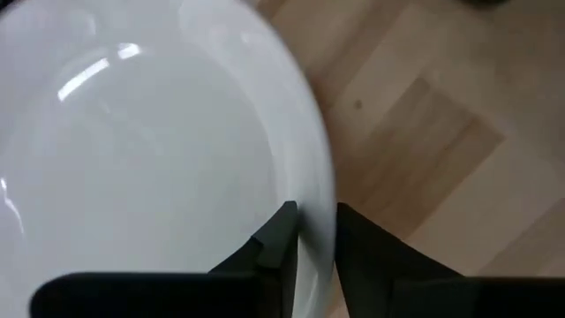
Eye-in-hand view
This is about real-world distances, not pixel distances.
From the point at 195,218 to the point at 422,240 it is 10.6 centimetres.
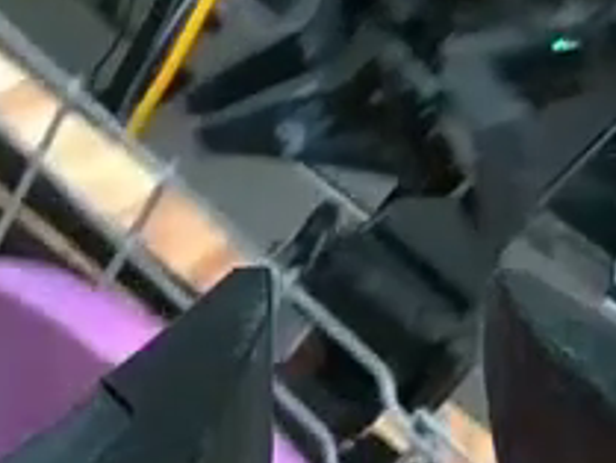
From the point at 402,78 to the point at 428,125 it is 1.9 centimetres.
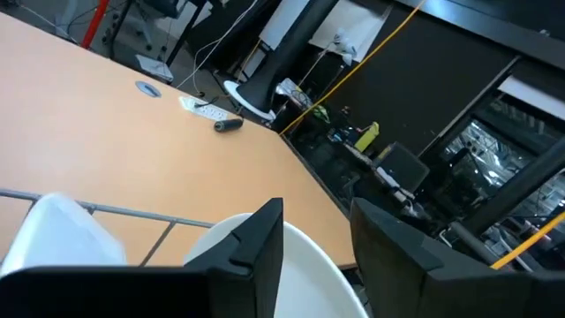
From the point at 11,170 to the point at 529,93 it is 345.3 centimetres.
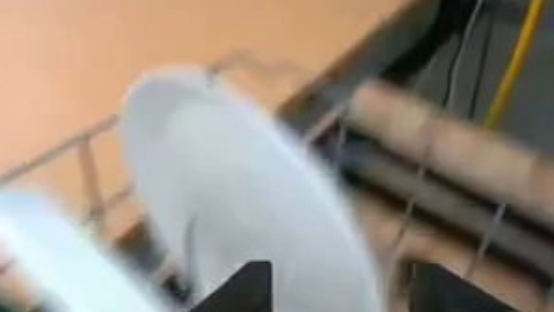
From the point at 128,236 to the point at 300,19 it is 45.5 centimetres.
